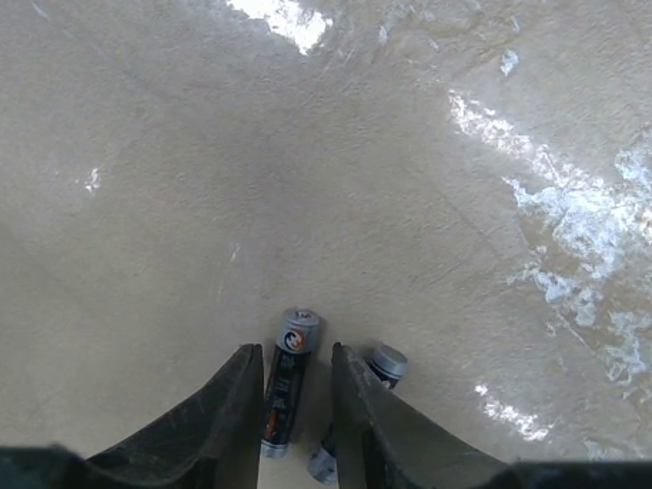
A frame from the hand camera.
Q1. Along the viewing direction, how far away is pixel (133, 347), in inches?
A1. 6.3 inches or so.

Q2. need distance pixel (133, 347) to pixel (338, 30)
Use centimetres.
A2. The distance is about 10.3 centimetres.

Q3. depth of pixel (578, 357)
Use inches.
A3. I'd estimate 5.8 inches.

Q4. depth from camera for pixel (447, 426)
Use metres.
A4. Roughly 0.154 metres.

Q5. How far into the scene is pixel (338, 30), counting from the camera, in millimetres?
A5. It's roughly 140 millimetres from the lens.

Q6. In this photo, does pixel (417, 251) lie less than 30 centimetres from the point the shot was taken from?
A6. Yep

